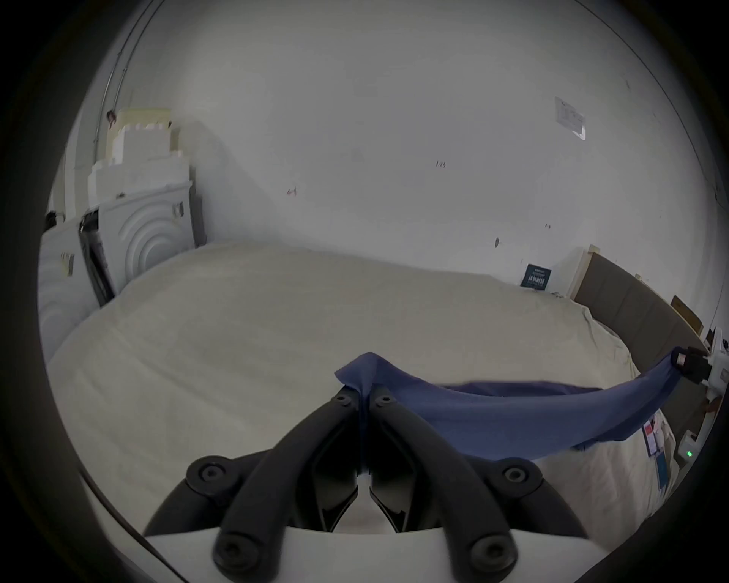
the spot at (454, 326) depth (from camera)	54.1 cm
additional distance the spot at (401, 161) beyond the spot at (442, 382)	40.3 cm
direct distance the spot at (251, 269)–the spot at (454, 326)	68.1 cm
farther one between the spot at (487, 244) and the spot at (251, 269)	the spot at (487, 244)
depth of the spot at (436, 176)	78.3 cm
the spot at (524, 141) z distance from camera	62.1 cm
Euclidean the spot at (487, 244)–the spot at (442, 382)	76.5 cm
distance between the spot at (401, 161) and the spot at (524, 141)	59.0 cm
